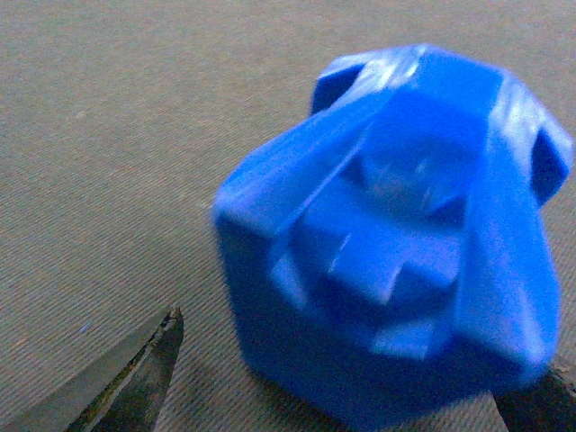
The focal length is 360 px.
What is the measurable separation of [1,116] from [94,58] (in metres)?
0.067

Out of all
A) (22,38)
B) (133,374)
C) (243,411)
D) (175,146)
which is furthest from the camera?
(22,38)

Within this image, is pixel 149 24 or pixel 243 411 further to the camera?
pixel 149 24

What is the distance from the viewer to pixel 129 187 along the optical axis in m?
0.150

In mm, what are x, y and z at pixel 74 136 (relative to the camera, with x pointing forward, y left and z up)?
(169, 104, 42)

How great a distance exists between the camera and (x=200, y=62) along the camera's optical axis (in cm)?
21.1

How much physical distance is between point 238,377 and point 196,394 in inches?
0.50

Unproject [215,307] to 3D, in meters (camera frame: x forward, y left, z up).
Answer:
(0.119, 0.026, -0.027)

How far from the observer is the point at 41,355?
0.356 feet

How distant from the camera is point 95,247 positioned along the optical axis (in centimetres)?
13.2

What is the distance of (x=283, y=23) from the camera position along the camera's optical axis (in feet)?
0.814

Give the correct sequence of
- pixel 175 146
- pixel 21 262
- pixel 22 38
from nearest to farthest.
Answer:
1. pixel 21 262
2. pixel 175 146
3. pixel 22 38

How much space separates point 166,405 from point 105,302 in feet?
0.136

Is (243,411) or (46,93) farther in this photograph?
(46,93)

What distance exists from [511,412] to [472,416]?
15 millimetres

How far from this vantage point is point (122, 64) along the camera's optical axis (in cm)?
20.7

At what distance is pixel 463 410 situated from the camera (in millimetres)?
94

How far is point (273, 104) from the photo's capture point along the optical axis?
0.613ft

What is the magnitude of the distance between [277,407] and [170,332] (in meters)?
0.039

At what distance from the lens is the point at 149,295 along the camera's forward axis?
12.4 centimetres

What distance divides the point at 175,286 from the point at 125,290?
17 millimetres

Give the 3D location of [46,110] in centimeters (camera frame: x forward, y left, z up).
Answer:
(18.1, 12.5, 5.8)
